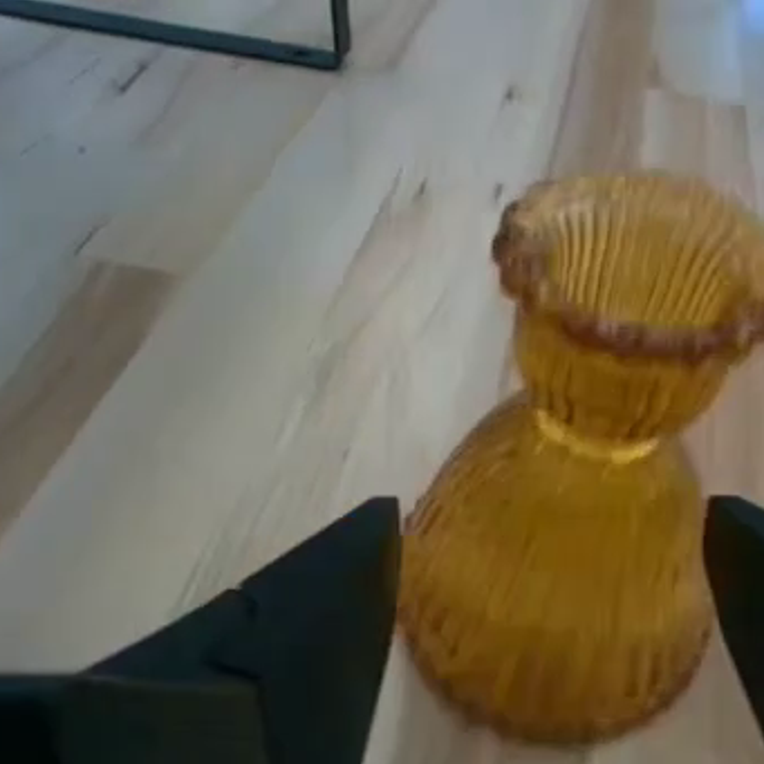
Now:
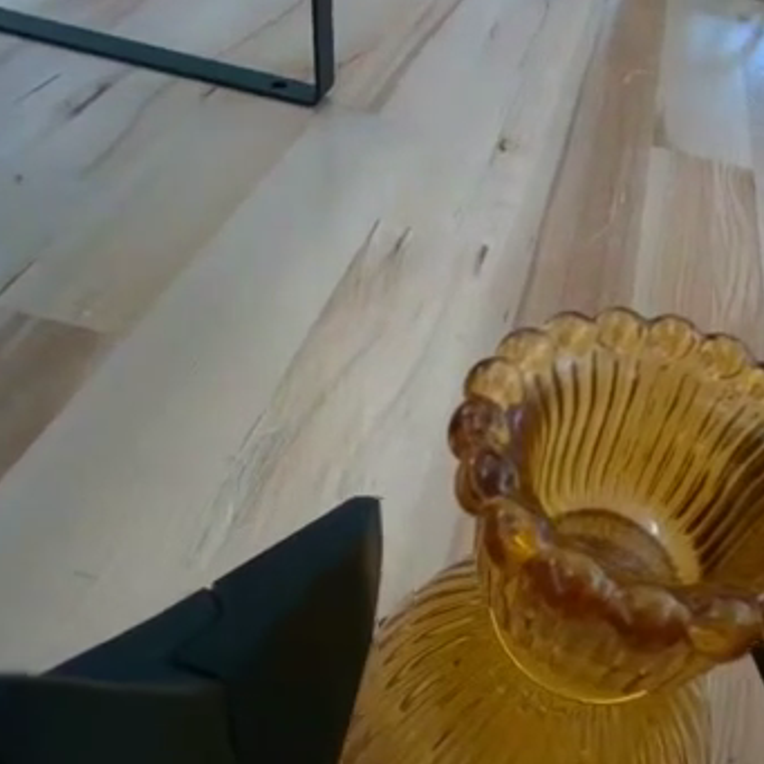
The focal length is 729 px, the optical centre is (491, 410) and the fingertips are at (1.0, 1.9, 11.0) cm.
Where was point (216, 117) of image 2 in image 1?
[247, 86]
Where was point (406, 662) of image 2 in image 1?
[457, 501]
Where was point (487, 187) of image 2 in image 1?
[498, 132]
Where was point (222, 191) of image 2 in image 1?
[261, 150]
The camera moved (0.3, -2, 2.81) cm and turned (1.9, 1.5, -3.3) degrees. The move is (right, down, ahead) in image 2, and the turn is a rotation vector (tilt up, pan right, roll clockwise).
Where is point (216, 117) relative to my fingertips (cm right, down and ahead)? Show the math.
In image 1: (247, 86)
Lens distortion: small
With the camera's turn undone = (247, 86) rotated by (-1.9, -1.5, 3.3) degrees = (248, 98)
Disparity in x = 248 - 216 = 32 px
Pixels from centre = 248 - 491 = -243 px
Depth = (focal length × move right - pixels from centre × move ahead) / disparity = (729 × 0.3 - (-243) × 2.81) / 32 = (218.7 - (-682.83)) / 32 = 901.53 / 32 = 28.2 cm
Right of the camera ≈ -10.8 cm
Down from the camera ≈ -11.4 cm
Offset = (right, down, depth) - fingertips = (-10.8, -11.4, 28.2) - (1.0, 1.9, 11.0) = (-11.8, -13.3, 17.2) cm
Is that point where the fingertips would close? no
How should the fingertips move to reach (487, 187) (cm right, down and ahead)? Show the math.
In image 1: (498, 132)
Lens distortion: small
With the camera's turn undone = (498, 132) rotated by (-1.9, -1.5, 3.3) degrees = (494, 160)
Disparity in y = 160 - 187 = -27 px
Pixels from centre = 160 - 410 = -250 px
Depth = (focal length × move down - pixels from centre × move ahead) / disparity = (729 × (-2) - (-250) × 2.81) / (-27) = (-1458 - (-702.5)) / (-27) = -755.5 / (-27) = 28.0 cm
Right of the camera = (x - centre x) × depth / focal length = (487 - 491) × 28.0 / 729 = -0.2 cm
Down from the camera = (y - centre y) × depth / focal length = (187 - 410) × 28.0 / 729 = -8.6 cm
Offset = (right, down, depth) - fingertips = (-0.2, -8.6, 28.0) - (1.0, 1.9, 11.0) = (-1.2, -10.5, 17.0) cm
Is that point where the fingertips would close? no
